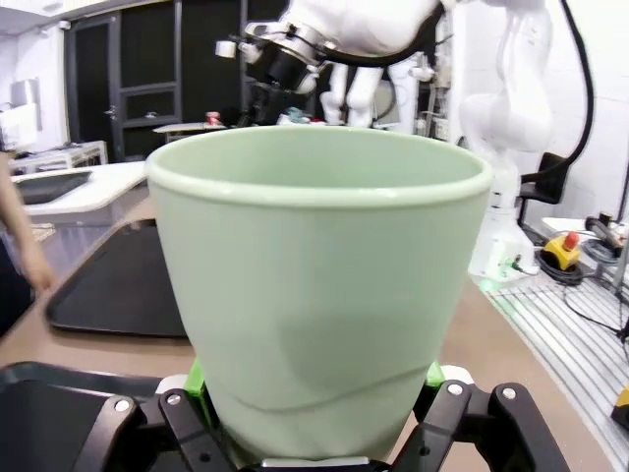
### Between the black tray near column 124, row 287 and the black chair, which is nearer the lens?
black tray

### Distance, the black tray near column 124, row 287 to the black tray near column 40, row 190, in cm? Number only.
76.3

